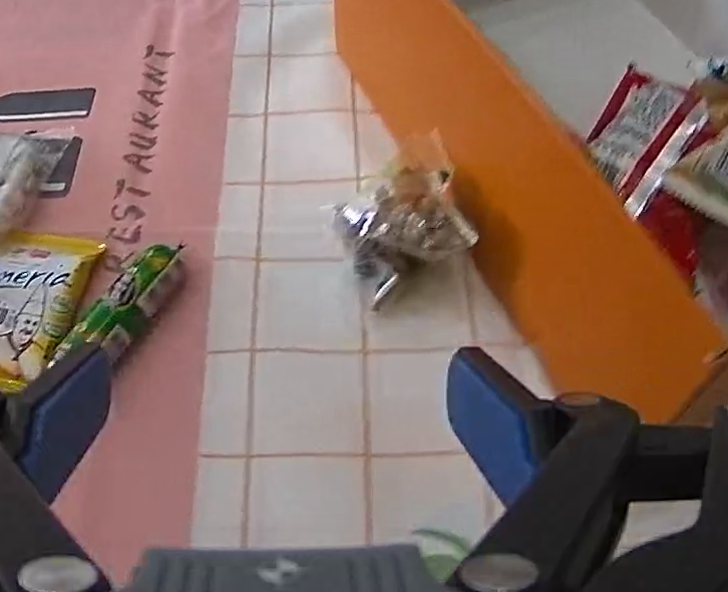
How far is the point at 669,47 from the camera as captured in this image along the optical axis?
43.5 centimetres

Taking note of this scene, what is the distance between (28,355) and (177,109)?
0.168 metres

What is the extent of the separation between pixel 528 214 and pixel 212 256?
0.153 m

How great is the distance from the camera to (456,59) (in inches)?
11.45

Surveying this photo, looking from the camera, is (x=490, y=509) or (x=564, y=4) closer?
(x=490, y=509)

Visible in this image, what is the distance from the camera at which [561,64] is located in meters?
0.424

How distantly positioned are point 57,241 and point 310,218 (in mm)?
127

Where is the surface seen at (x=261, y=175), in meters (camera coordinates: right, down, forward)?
(-0.053, -0.062, 0.381)

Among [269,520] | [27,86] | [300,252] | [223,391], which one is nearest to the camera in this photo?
[269,520]

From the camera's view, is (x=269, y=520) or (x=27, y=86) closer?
(x=269, y=520)

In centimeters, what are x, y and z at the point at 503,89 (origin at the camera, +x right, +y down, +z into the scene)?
(5.2, -7.4, 26.6)

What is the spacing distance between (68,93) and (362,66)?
0.578 feet

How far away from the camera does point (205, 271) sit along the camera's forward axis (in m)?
0.351

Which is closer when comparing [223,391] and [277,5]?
[223,391]

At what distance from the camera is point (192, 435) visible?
1.014 feet

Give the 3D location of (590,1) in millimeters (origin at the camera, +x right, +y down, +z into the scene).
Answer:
(154, -189, 456)

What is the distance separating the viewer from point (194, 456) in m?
0.305

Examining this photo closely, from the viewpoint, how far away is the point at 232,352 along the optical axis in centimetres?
32.9

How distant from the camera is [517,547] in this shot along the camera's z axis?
67 mm

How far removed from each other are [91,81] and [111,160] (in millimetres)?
68

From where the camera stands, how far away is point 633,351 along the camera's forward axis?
25.2 cm

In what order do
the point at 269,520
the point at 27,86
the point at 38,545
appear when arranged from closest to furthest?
the point at 38,545 < the point at 269,520 < the point at 27,86

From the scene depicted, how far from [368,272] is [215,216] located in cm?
8.6
